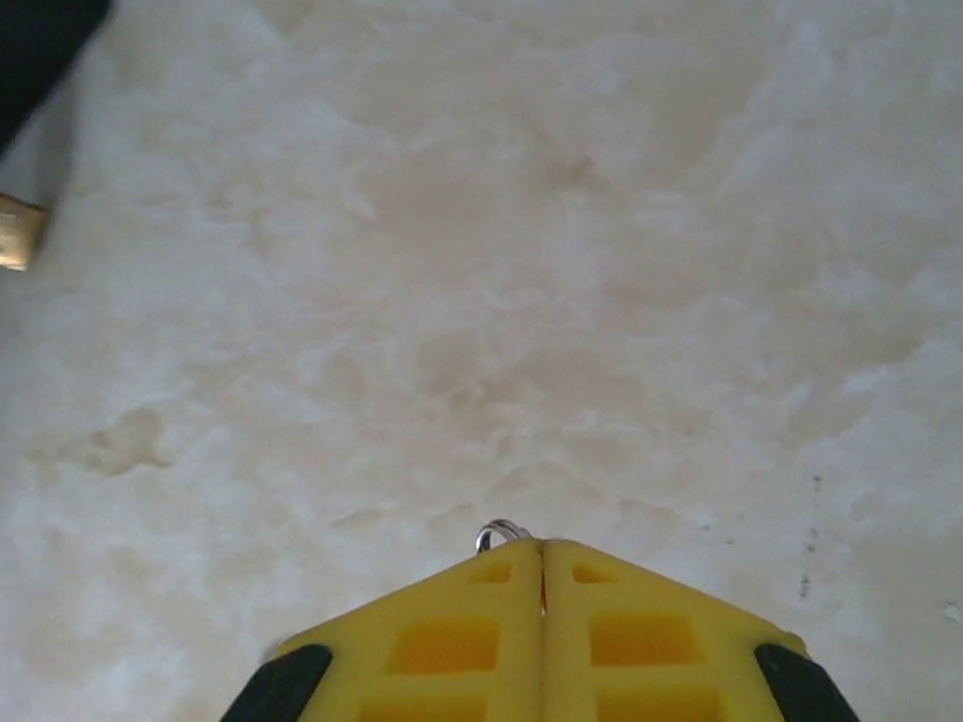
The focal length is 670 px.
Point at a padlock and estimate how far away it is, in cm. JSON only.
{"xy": [14, 234], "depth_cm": 29.1}
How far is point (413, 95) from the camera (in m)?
0.257
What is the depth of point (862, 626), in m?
0.198
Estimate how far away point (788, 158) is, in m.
0.216
